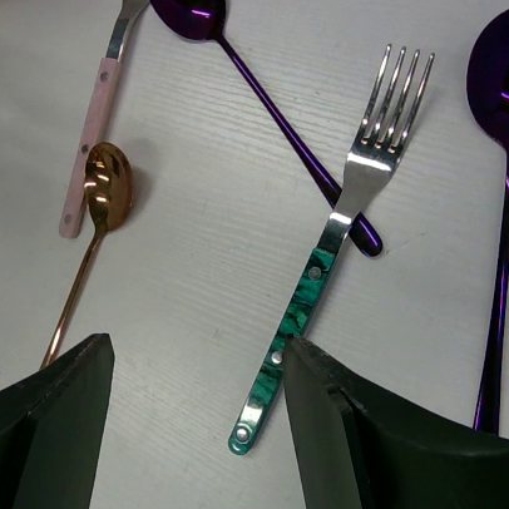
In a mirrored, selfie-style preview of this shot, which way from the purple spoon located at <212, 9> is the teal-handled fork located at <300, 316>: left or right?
left
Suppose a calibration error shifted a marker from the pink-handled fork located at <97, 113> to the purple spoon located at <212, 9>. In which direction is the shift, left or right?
right
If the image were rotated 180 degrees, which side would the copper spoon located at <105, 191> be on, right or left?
right
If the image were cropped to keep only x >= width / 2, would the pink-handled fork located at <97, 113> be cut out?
yes
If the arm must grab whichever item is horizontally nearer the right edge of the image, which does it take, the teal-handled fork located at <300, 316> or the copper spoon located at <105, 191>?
the teal-handled fork
